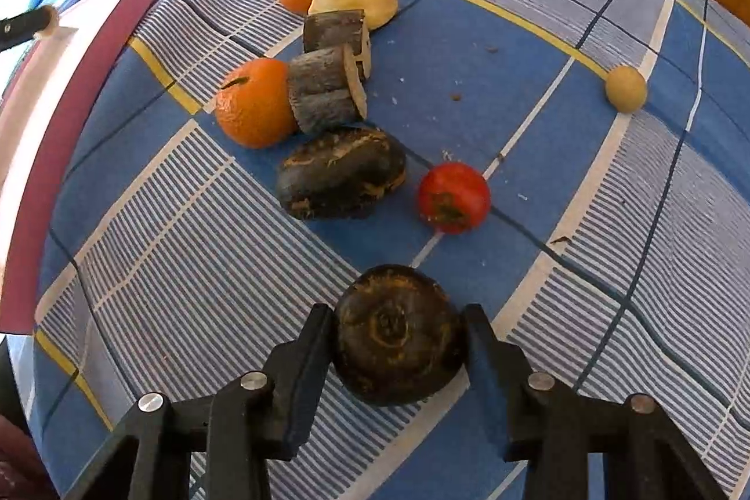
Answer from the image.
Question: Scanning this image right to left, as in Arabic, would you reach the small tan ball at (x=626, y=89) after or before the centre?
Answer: Before

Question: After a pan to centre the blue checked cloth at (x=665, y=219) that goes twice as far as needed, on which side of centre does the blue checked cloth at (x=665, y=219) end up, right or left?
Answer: Left

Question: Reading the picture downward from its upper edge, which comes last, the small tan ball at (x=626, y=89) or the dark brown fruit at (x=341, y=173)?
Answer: The dark brown fruit

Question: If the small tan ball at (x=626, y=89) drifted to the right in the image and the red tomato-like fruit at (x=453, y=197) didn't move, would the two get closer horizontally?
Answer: No

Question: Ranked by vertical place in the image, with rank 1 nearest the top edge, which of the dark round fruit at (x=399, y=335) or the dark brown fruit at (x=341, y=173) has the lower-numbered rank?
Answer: The dark brown fruit

